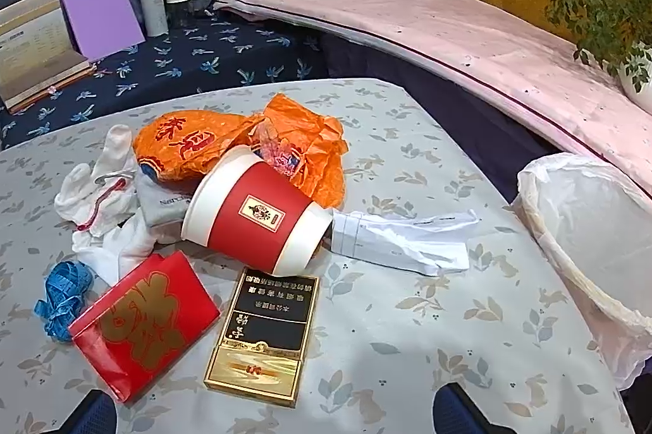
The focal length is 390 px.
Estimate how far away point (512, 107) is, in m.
0.430
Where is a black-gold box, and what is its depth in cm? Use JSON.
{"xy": [257, 359], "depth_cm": 23.4}
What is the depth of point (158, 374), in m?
0.245
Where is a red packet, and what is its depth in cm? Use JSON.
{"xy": [148, 319], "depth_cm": 23.4}
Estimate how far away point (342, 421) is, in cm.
21.8
